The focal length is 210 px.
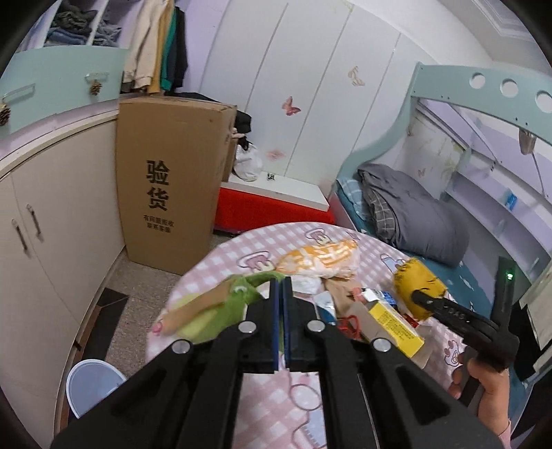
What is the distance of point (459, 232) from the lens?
1005 mm

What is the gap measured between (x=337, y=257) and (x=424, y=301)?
0.443 ft

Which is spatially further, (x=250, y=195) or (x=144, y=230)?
(x=250, y=195)

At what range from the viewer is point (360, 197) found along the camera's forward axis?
51.25 inches

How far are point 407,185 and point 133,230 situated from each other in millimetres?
1673

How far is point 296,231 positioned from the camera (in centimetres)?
37.1

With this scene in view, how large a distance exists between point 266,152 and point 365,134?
72.9 cm

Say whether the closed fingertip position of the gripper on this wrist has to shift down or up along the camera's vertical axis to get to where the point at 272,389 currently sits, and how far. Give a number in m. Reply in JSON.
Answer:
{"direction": "down", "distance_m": 0.107}

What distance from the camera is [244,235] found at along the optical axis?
0.320 metres

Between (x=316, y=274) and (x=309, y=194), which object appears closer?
(x=316, y=274)

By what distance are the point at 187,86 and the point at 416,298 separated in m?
1.452

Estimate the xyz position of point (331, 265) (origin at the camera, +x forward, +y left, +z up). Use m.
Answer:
(0.269, -0.070, -0.045)

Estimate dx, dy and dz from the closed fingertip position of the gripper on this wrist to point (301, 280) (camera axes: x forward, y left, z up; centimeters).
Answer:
(12.2, -3.0, -2.5)

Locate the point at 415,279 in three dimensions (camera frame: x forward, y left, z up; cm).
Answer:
(25.2, -19.7, -6.9)

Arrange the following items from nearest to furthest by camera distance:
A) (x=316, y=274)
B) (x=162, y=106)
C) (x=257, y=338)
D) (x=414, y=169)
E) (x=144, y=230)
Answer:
(x=257, y=338), (x=316, y=274), (x=162, y=106), (x=144, y=230), (x=414, y=169)

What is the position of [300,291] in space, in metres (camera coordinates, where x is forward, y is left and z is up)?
(0.250, -0.028, -0.074)

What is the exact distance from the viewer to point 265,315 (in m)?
0.089

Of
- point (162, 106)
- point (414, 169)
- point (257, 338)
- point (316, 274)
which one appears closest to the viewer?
point (257, 338)

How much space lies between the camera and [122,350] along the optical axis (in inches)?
23.42

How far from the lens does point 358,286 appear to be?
0.974 ft

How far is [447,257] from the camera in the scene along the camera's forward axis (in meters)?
1.046

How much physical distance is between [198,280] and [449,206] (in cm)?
160.4

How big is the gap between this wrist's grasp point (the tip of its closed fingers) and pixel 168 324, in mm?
123

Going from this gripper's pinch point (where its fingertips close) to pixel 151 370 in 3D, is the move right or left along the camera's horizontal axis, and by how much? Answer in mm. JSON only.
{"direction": "left", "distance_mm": 40}

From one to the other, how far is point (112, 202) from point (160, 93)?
0.570 m

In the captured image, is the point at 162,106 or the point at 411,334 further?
the point at 162,106

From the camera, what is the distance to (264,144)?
1.354 m
